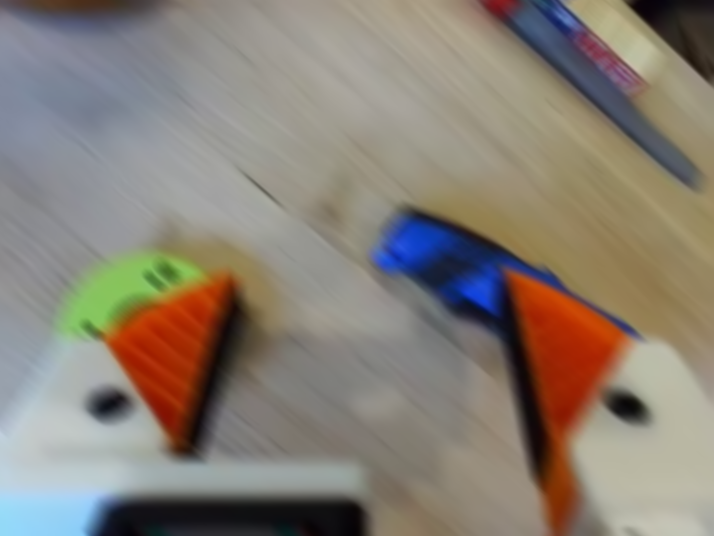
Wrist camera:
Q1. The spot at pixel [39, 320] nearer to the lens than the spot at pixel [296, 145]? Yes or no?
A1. yes

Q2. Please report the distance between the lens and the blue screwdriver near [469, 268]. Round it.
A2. 13 inches

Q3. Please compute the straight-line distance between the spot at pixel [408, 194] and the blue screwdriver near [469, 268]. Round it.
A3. 3 inches

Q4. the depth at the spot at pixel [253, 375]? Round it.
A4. 13 inches

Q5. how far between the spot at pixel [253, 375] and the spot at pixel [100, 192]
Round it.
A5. 5 inches

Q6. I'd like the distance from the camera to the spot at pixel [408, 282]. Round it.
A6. 14 inches

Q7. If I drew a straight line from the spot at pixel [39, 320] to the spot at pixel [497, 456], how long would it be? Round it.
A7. 11 inches

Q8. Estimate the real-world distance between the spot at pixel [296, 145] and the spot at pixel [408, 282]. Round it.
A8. 5 inches

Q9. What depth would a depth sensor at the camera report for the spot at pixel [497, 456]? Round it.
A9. 14 inches

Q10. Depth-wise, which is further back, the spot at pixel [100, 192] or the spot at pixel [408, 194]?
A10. the spot at pixel [408, 194]

